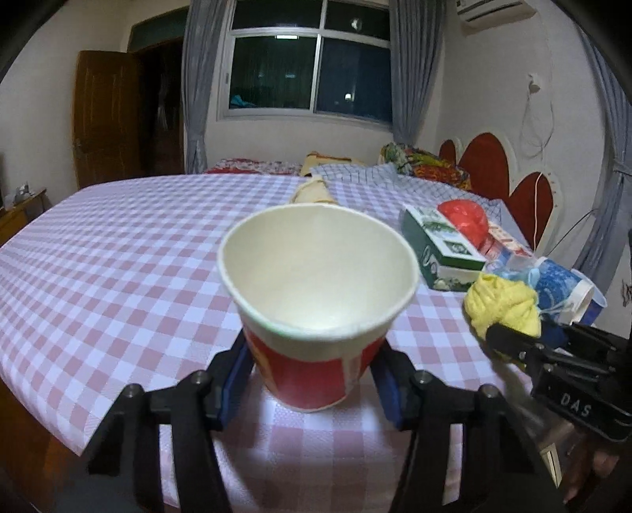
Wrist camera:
[request] how far is it the point at (298, 178) to the point at (471, 131)
I need it in metres. Number only.
[reply] 1.70
[request] How far back from the lens is the point at (471, 131)? I need it in metres. Number only.
[reply] 1.28
[request] What is the true 3D distance from the point at (261, 124) to the point at (198, 112)? I need it in metres. Number only.
[reply] 0.59
[request] Please identify which of the point at (198, 112) and the point at (348, 308) is nearest the camera.
[reply] point at (348, 308)
[request] the camera and the point at (261, 124) less than 4 m apart? Return a boolean.
[reply] true
[request] How far is it from the point at (123, 170) over to the point at (348, 308)? I need it in metres. Number only.
[reply] 2.69
